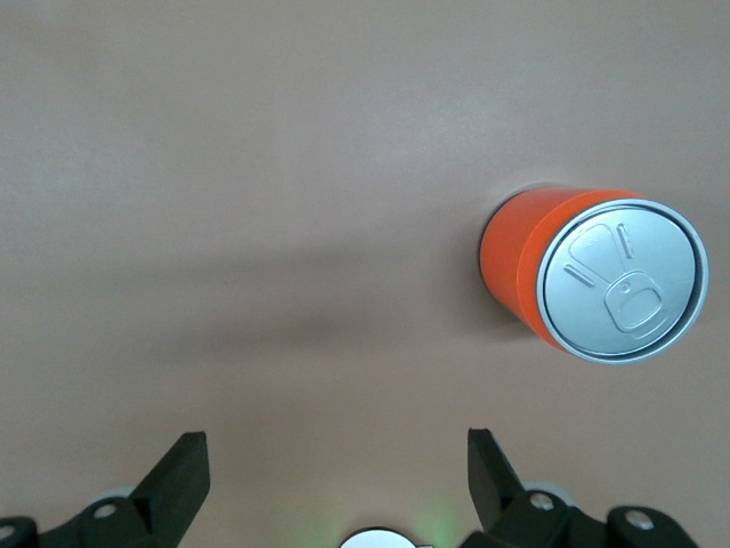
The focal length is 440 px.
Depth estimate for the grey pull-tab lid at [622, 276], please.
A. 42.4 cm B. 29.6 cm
A. 42.4 cm
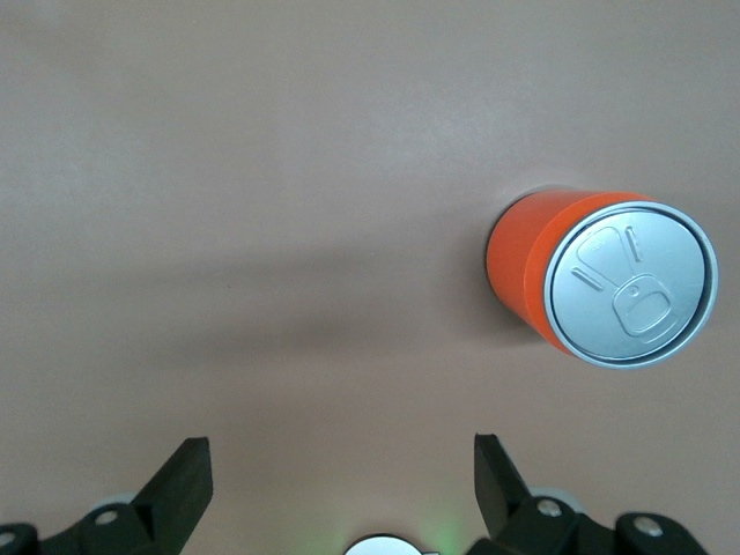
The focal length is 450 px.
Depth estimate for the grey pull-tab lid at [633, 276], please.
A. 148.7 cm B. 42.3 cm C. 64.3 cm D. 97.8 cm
B. 42.3 cm
